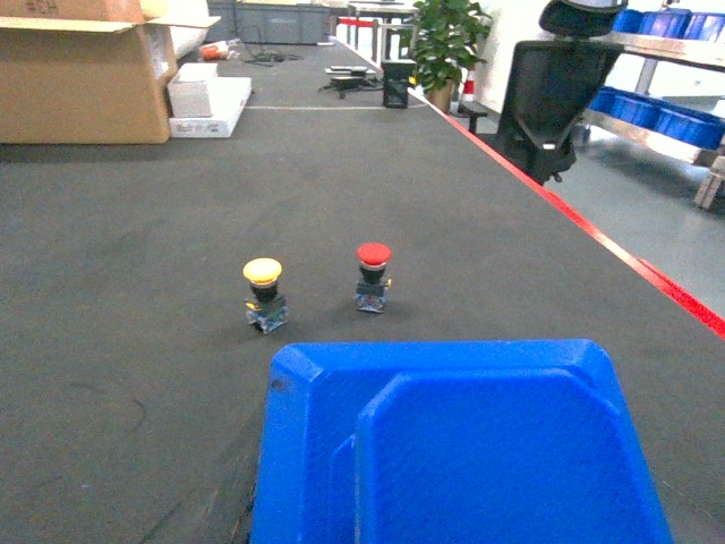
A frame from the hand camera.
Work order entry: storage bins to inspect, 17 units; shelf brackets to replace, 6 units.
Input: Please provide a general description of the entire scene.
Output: A bright blue plastic object fills the lower foreground, above a dark grey surface on which two small items stand, one with a yellow top and one with a red top. Cardboard and white boxes, a leafy plant and a black chair appear farther back. Shelving with blue bins is visible at the upper right.
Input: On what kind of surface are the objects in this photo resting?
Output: They are resting on a flat, dark grey surface.
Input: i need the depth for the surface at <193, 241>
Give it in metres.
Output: ~0.688 m
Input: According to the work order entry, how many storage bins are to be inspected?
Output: 17 units.
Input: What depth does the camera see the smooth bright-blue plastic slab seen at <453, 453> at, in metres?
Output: ~0.064 m
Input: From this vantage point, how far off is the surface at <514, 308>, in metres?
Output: ~0.580 m
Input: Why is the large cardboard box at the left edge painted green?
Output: It is not green; it is brown.
